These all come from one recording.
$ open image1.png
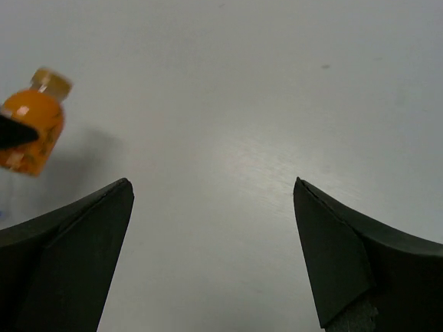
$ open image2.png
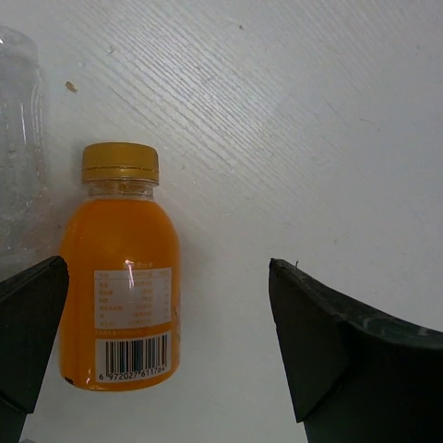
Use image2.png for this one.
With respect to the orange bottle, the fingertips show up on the right side of the frame.
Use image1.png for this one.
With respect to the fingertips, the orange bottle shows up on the left side of the frame.
